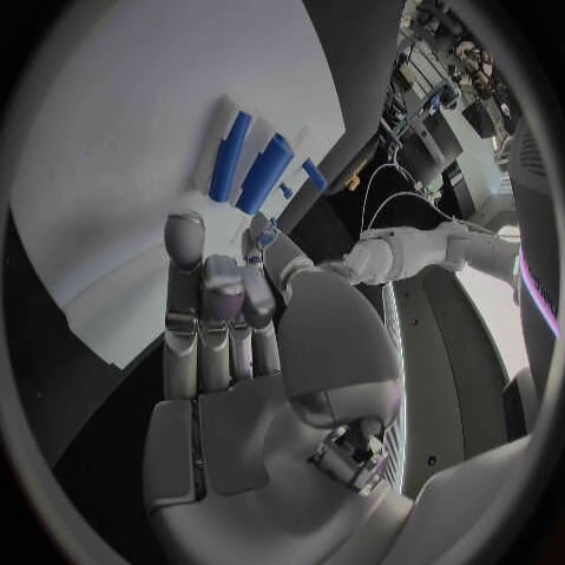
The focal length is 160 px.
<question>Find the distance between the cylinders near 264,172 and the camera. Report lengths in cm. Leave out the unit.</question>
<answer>11.9</answer>
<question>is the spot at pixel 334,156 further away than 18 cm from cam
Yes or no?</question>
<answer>Yes</answer>
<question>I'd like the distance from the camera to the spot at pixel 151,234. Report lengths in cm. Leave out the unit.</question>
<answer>9.7</answer>
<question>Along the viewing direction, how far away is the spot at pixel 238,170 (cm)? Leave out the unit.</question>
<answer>11.8</answer>
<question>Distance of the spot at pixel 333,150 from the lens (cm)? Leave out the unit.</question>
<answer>30.5</answer>
